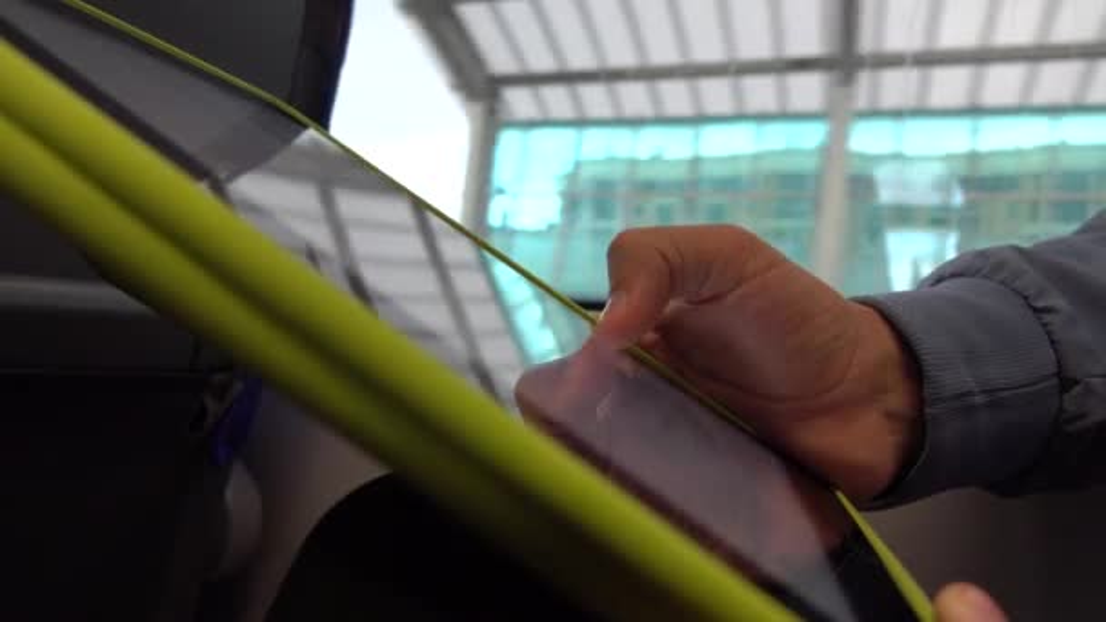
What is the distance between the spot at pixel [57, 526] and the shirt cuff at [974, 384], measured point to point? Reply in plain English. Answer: roughly 38.7cm
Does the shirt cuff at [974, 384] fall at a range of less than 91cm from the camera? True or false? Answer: true
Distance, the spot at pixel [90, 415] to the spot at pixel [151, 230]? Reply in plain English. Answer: Somewhere around 28.2cm.
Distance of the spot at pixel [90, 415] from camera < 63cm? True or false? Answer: true
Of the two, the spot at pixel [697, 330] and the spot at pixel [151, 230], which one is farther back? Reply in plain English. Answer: It's the spot at pixel [697, 330].
